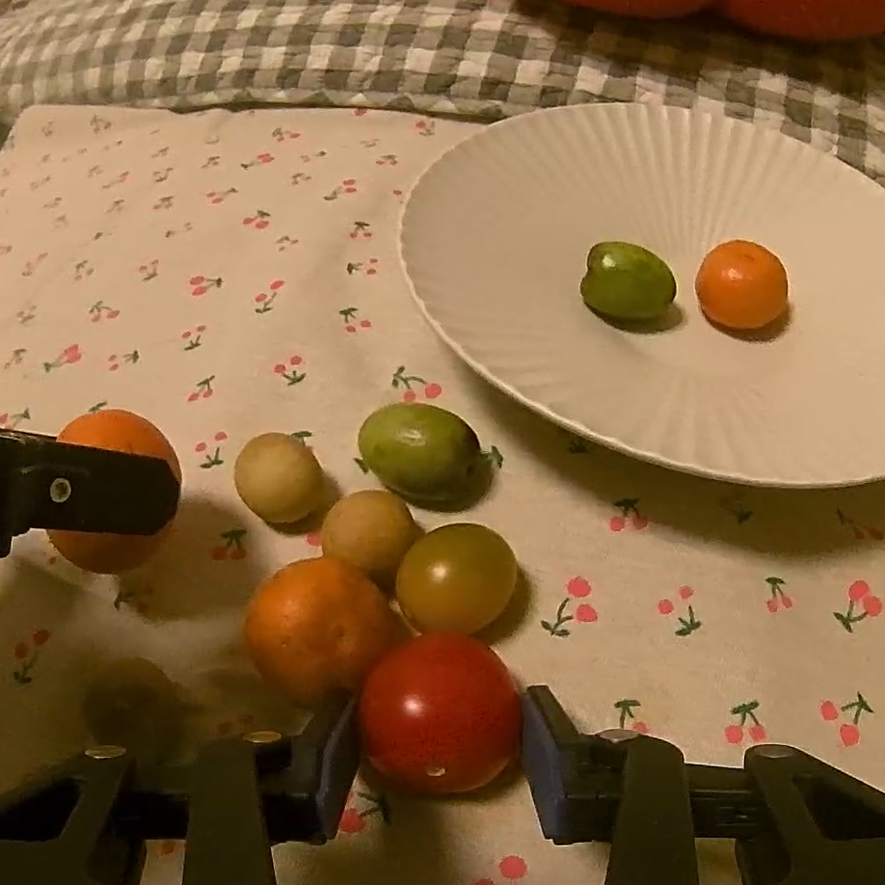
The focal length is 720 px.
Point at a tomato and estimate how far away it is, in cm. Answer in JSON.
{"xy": [440, 712], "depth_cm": 13.2}
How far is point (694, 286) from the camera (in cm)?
25.8
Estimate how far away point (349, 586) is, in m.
0.173
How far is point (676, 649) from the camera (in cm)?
18.4
